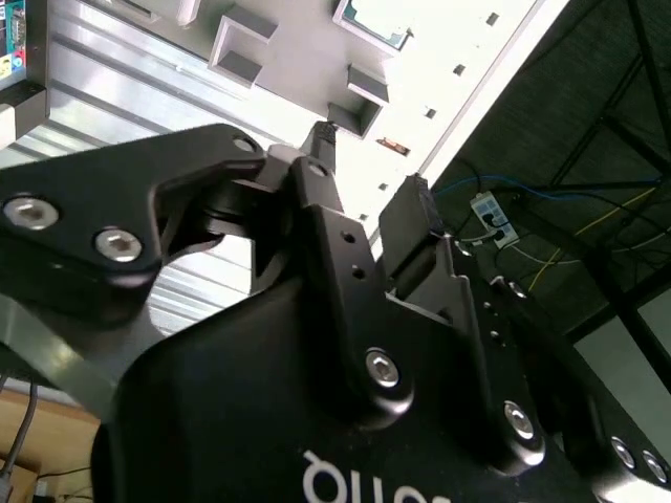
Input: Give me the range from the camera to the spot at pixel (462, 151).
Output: 122 centimeters
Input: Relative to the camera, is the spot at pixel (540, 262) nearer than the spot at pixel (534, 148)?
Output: no
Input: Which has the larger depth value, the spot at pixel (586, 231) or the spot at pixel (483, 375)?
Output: the spot at pixel (586, 231)
